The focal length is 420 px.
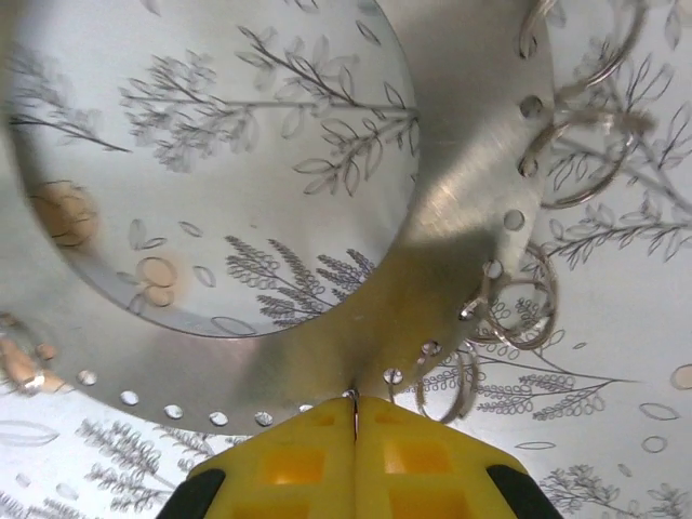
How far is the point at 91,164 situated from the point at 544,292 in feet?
0.364

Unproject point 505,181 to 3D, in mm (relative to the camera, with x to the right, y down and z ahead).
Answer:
(34, -17, 91)

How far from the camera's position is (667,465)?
0.120 metres

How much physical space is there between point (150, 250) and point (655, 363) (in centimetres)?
13.2

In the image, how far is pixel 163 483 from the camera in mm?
126

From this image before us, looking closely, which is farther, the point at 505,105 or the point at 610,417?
the point at 610,417

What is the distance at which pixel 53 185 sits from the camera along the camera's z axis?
9.7 centimetres

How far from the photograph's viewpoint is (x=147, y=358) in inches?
4.28

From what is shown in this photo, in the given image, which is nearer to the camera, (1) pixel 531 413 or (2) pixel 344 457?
(2) pixel 344 457

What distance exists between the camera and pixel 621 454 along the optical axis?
0.119 metres

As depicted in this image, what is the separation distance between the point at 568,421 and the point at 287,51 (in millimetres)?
118

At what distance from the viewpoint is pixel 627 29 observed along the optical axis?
0.084 m

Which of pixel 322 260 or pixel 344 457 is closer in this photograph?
pixel 344 457

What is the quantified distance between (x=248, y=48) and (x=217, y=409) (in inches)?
3.51

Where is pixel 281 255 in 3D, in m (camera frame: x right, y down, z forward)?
(-0.016, -0.001, 0.102)

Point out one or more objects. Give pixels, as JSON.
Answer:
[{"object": "keyring", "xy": [550, 309]}]

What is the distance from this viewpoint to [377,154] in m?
0.093

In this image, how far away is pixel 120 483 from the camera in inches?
4.98
